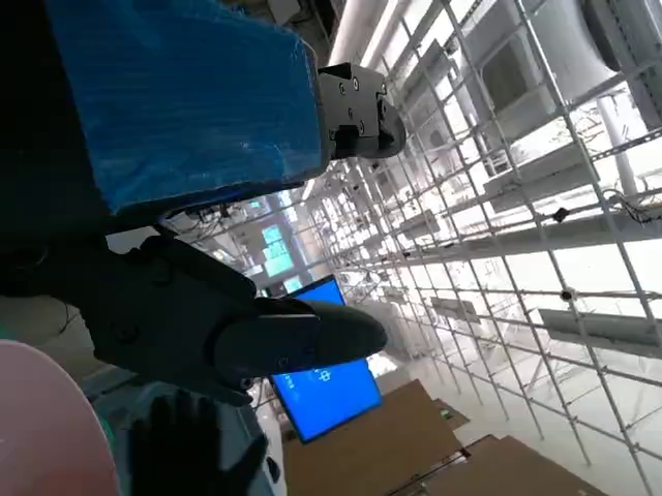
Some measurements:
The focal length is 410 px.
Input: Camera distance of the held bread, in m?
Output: Not in frame
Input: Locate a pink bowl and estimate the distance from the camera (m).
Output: (x=41, y=435), 0.33 m
